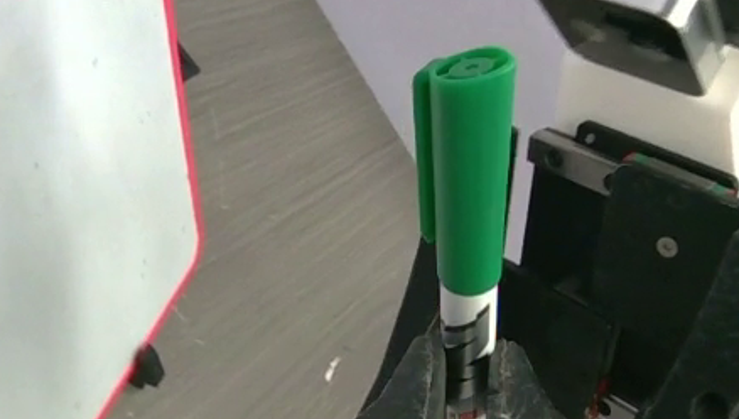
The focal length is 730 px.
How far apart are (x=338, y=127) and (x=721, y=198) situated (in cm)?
63.9

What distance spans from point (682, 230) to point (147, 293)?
394 millimetres

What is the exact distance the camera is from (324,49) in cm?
83.4

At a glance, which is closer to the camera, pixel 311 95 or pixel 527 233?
pixel 527 233

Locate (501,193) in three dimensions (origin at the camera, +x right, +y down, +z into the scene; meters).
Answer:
(0.021, -0.002, 0.114)

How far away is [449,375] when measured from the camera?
0.378 ft

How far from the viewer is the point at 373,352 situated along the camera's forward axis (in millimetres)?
693

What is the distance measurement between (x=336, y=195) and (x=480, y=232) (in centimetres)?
63.7

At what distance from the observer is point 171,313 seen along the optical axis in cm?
56.6

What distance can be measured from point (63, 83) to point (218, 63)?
358 millimetres

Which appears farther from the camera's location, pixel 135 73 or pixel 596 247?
pixel 135 73

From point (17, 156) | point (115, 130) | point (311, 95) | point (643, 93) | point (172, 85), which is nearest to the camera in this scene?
point (643, 93)

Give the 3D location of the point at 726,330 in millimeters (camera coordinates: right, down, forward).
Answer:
(83, 28, 159)

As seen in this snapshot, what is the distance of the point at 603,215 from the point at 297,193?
53.2 centimetres

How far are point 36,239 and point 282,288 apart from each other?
301 mm

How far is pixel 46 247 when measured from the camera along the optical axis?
0.376 metres

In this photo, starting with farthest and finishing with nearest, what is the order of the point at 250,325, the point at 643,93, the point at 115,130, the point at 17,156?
the point at 250,325 > the point at 115,130 > the point at 17,156 > the point at 643,93

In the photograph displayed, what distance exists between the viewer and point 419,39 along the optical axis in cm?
83.3

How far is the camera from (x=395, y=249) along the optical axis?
0.777 meters

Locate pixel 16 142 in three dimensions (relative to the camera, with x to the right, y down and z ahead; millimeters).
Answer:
(-148, -27, 336)

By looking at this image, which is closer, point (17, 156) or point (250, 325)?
point (17, 156)

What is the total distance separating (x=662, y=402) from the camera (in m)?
0.166

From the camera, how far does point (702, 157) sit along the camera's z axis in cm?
18.4
